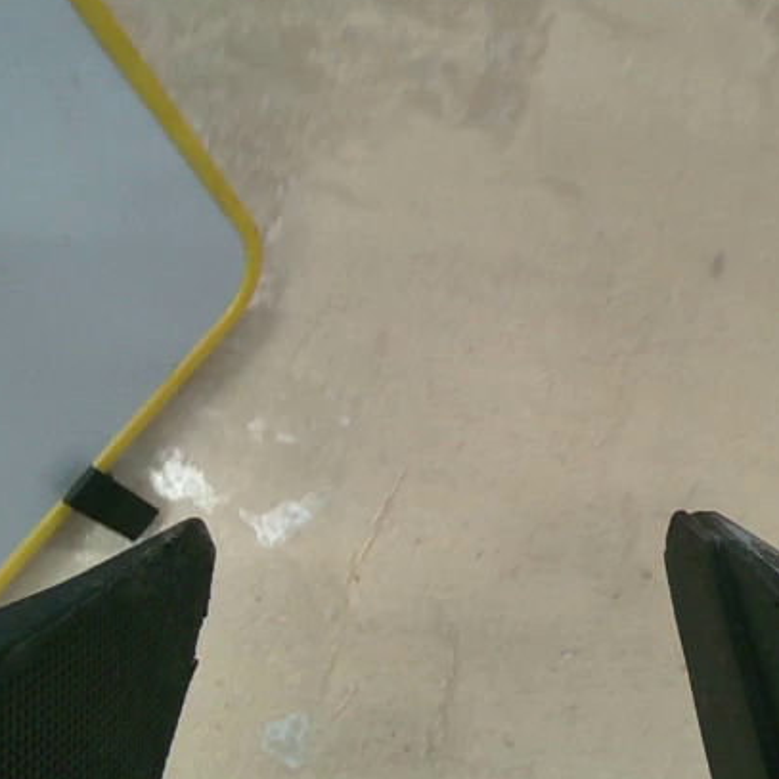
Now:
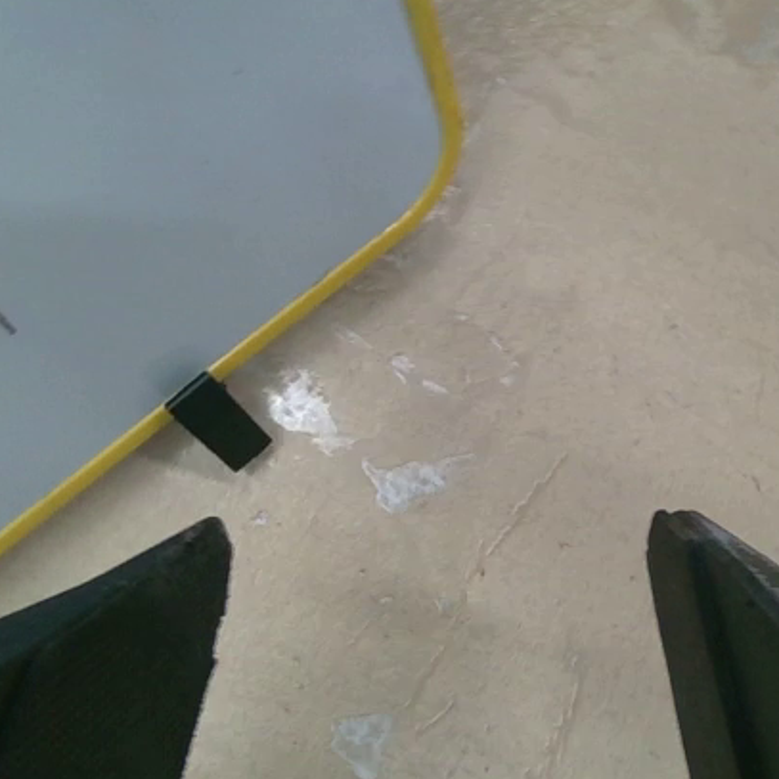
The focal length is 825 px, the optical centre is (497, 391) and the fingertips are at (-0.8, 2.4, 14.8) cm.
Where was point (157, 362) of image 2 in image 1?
[48, 467]
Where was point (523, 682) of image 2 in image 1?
[408, 658]
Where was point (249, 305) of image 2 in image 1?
[116, 407]
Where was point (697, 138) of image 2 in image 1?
[460, 196]
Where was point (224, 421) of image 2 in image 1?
[117, 503]
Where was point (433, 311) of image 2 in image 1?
[273, 377]
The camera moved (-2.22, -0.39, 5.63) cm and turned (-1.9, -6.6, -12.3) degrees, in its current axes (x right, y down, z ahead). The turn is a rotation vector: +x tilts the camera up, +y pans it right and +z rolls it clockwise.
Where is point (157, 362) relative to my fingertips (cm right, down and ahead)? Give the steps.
In image 1: (48, 467)
Lens distortion: small
With the camera's turn undone = (48, 467) rotated by (1.9, 6.6, 12.3) degrees = (161, 354)
Shift in y = 354 - 362 = -8 px, too small to triangulate
Depth ≈ 18.6 cm
Right of the camera = (x - centre x) × depth / focal length = (157 - 497) × 18.6 / 825 = -7.7 cm
Down from the camera = (y - centre y) × depth / focal length = (362 - 391) × 18.6 / 825 = -0.7 cm
Offset = (right, down, depth) - fingertips = (-7.7, -0.7, 18.6) - (-0.8, 2.4, 14.8) = (-6.9, -3.1, 3.8) cm
If I closed now, would that point be between the fingertips? no
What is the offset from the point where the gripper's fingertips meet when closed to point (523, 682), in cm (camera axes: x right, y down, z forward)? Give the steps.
In image 1: (408, 658)
Lens distortion: small
With the camera's turn undone = (408, 658) rotated by (1.9, 6.6, 12.3) degrees = (452, 611)
Shift in x = 452 - 523 = -71 px
Pixels from centre = 452 - 497 = -45 px
Depth = (focal length × move right - pixels from centre × move ahead) / shift = (825 × (-2.22) - (-45) × 5.63) / (-71) = (-1831.5 - (-253.35)) / (-71) = -1578.15 / (-71) = 22.2 cm
Right of the camera = (x - centre x) × depth / focal length = (523 - 497) × 22.2 / 825 = 0.7 cm
Down from the camera = (y - centre y) × depth / focal length = (682 - 391) × 22.2 / 825 = 7.8 cm
Offset = (right, down, depth) - fingertips = (0.7, 7.8, 22.2) - (-0.8, 2.4, 14.8) = (1.5, 5.4, 7.4) cm
If I closed now, would that point be between the fingertips? no
